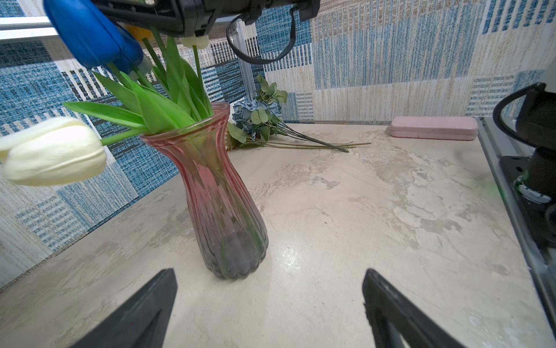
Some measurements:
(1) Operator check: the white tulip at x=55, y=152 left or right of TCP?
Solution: Left!
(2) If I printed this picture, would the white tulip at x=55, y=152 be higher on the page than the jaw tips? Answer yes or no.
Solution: Yes
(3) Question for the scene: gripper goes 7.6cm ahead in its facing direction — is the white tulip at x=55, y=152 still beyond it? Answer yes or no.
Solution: No
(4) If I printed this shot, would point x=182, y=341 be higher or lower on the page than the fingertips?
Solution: Lower
